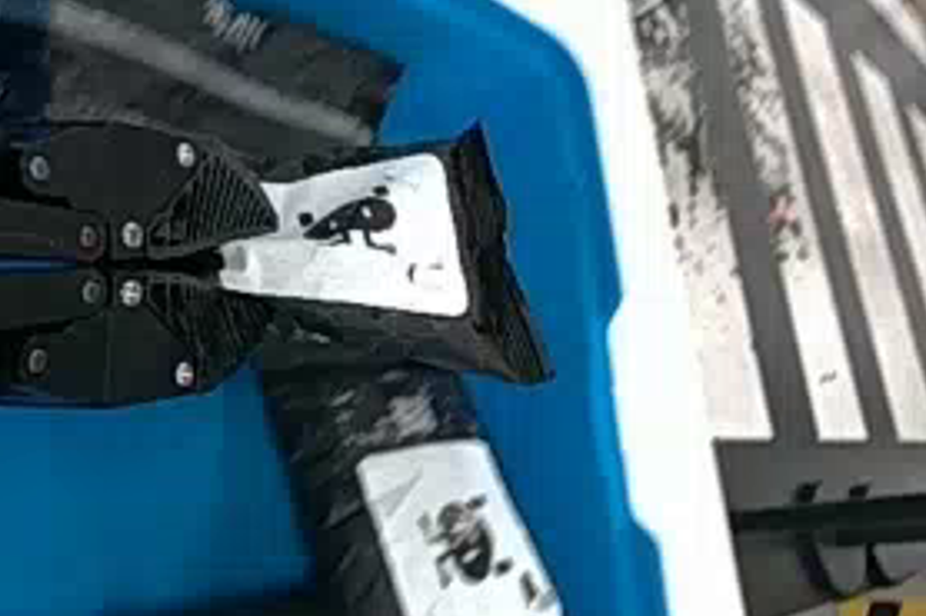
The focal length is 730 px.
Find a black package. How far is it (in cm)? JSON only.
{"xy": [438, 587], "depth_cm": 21.0}
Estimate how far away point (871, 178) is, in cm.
360.2
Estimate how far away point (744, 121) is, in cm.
269.0
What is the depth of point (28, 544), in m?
0.186
